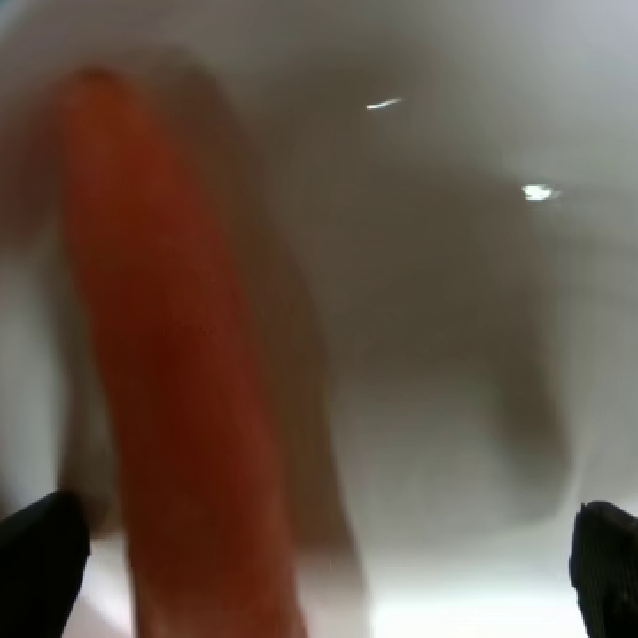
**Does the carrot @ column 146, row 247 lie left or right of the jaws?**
left

